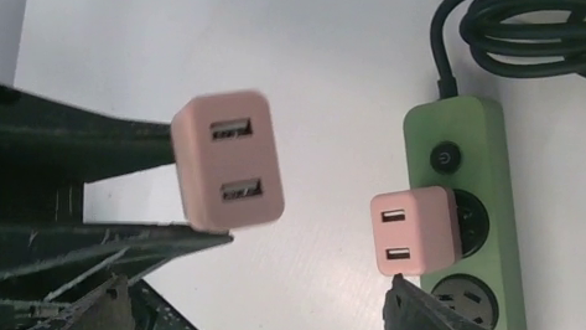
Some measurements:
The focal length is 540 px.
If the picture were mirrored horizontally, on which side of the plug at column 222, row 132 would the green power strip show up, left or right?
left

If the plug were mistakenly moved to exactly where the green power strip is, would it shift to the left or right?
right

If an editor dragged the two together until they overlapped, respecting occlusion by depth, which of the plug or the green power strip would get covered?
the green power strip

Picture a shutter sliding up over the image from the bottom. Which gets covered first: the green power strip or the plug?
the green power strip

